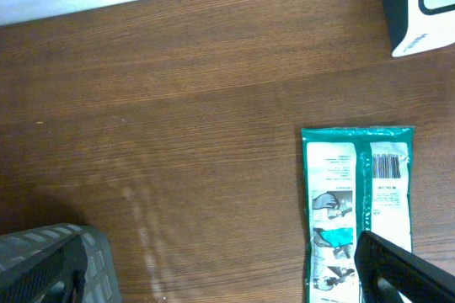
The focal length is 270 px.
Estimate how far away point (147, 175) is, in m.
0.385
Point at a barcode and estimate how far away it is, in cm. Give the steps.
Pixel: (385, 161)
Edges: (372, 166), (398, 166)
Span in the image = 398 - 372 = 26 px
Physical span: about 3.4 cm
Depth = focal length * physical span / span in the image = 270 * 3.4 / 26 = 35.3 cm
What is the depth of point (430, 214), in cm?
35.6
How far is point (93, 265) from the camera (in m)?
0.310
